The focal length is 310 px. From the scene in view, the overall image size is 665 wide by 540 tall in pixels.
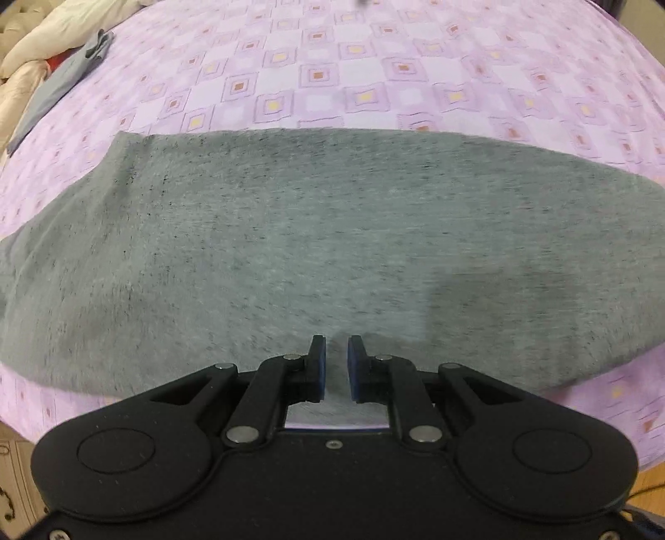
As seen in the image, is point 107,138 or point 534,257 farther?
point 107,138

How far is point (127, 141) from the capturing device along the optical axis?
0.208 meters

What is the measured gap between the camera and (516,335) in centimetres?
14.1

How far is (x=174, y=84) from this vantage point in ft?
0.820

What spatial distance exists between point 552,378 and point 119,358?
0.263 metres

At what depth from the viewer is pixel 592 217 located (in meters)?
0.151

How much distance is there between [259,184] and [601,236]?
0.225m

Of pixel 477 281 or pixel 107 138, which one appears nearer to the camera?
pixel 477 281

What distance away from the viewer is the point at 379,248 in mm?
163

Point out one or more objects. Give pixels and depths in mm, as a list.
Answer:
- grey pants (316, 249): 167 mm
- purple bedsheet (353, 71): 219 mm

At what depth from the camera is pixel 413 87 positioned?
20.9cm

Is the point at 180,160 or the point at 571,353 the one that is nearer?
the point at 571,353

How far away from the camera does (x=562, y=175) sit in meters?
0.164

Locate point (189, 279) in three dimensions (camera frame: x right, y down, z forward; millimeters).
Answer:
(-88, 5, 172)

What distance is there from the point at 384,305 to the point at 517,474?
11.6cm

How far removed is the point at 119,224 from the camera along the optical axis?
0.621ft

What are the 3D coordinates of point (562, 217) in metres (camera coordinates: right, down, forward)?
(0.142, -0.034, 0.155)
